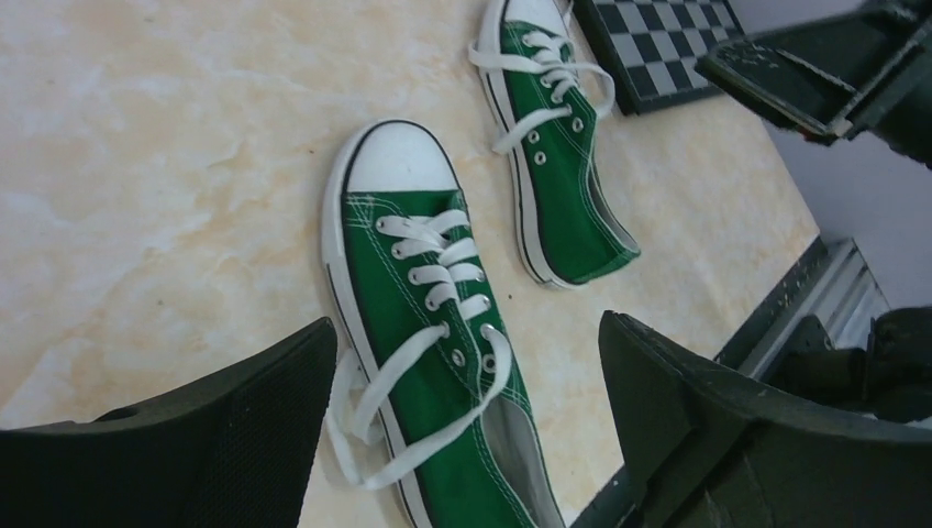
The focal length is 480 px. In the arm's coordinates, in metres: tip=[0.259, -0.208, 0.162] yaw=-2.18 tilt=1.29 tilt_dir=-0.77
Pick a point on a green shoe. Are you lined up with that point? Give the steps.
Green shoe: at (444, 393)
Where the gripper would land if lowered vertically: (346, 382)
Error right in the picture ≈ 0.042 m
Error up in the picture ≈ -0.007 m
Picture right, in the arm's axes = (cos(yaw), sin(yaw)) = (cos(-2.18), sin(-2.18)) = (-0.572, -0.820)
Picture up, in the arm's axes = (-sin(yaw), cos(yaw)) = (0.820, -0.572)
Move = error right × picture right + error up × picture up = 0.042 × (-0.572, -0.820) + (-0.007) × (0.820, -0.572) = (-0.030, -0.030) m
New position = tip + move = (0.259, -0.208) + (-0.030, -0.030) = (0.229, -0.238) m
Distance to move = √((-0.030)² + (-0.030)²) = 0.042 m
Lined up (within 0.02 m)? 0.042 ≥ 0.02, so no
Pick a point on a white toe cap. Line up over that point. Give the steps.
White toe cap: at (399, 162)
Where the gripper would land if lowered vertically: (346, 382)
Error right in the picture ≈ 0.006 m
Error up in the picture ≈ 0.122 m
Picture right, in the arm's axes = (cos(yaw), sin(yaw)) = (cos(-2.18), sin(-2.18)) = (-0.572, -0.820)
Picture up, in the arm's axes = (-sin(yaw), cos(yaw)) = (0.820, -0.572)
Move = error right × picture right + error up × picture up = 0.006 × (-0.572, -0.820) + 0.122 × (0.820, -0.572) = (0.097, -0.075) m
New position = tip + move = (0.259, -0.208) + (0.097, -0.075) = (0.356, -0.283) m
Distance to move = √(0.097² + (-0.075)²) = 0.123 m
Already lined up (within 0.02 m)? 0.123 ≥ 0.02, so no
